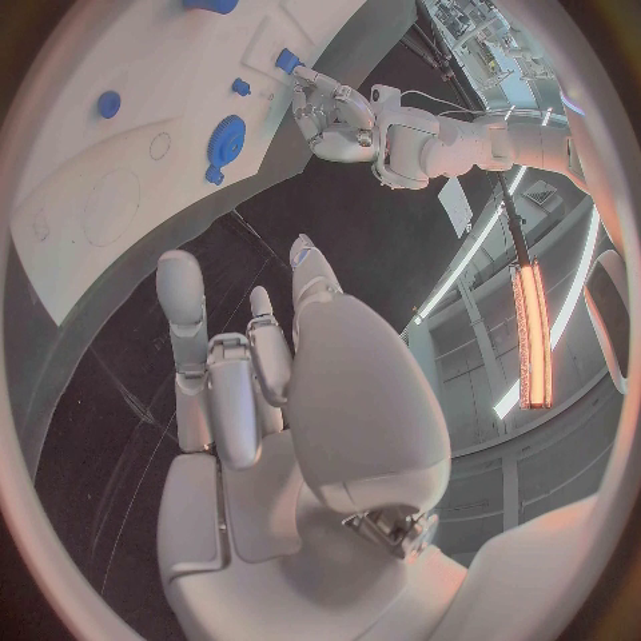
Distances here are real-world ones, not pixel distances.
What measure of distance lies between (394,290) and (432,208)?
510mm

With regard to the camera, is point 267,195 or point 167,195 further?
point 267,195

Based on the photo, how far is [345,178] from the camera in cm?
86.9

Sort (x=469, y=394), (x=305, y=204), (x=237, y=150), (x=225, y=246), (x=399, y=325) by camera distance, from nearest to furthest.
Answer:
1. (x=237, y=150)
2. (x=225, y=246)
3. (x=305, y=204)
4. (x=399, y=325)
5. (x=469, y=394)

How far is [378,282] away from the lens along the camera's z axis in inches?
43.06

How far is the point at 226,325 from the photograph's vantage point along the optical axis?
0.729 metres

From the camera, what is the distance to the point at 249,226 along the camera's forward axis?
86.1cm

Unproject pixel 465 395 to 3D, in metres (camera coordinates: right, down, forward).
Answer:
(2.237, 0.899, 2.024)

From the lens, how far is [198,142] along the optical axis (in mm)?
141

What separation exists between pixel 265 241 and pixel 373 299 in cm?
72.3

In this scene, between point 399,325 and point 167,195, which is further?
point 399,325

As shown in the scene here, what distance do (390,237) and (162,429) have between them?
1.363 meters

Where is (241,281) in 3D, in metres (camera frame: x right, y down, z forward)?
(-0.342, -0.147, 0.791)

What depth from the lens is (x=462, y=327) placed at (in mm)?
2253

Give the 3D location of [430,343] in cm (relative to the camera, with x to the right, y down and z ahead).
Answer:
(178.9, 29.1, 242.7)

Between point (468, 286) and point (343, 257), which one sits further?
point (468, 286)

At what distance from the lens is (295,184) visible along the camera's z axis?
33.95 inches

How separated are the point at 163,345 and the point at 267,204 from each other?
0.744 m

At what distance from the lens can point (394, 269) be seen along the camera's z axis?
1.068 metres

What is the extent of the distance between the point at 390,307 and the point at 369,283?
217mm

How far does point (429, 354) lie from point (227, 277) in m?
2.691

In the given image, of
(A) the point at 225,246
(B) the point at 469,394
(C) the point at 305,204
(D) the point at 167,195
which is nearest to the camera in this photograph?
(D) the point at 167,195

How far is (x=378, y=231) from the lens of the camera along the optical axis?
3.230 ft
